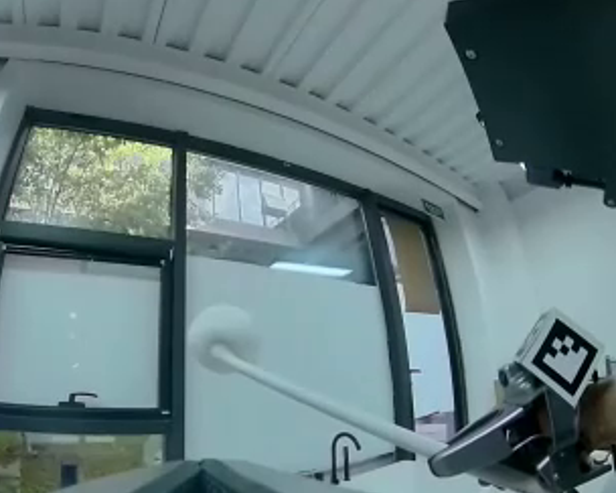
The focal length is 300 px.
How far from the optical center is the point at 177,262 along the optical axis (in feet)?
5.564

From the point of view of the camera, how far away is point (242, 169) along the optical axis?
247.7 cm

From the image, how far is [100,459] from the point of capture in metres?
1.026

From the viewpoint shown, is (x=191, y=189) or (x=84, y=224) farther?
(x=191, y=189)

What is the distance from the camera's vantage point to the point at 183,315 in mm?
1571

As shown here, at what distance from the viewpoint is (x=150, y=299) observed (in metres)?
1.542

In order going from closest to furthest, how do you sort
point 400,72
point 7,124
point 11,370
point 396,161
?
point 11,370, point 7,124, point 400,72, point 396,161

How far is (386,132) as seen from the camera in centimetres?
307.3

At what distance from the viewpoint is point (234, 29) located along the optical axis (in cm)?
191.8

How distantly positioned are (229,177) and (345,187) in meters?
1.280

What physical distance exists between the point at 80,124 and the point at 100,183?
1.794ft

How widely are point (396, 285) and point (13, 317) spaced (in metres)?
3.036

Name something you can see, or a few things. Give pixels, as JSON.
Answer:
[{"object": "brush", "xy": [219, 339]}]

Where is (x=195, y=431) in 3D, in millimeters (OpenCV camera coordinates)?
(-590, 1054, 1449)

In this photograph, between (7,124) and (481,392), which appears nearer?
(7,124)

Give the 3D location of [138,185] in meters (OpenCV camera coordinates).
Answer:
(-1.074, -0.442, 1.807)

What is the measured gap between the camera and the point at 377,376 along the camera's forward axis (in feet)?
8.346

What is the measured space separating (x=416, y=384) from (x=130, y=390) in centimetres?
255.2
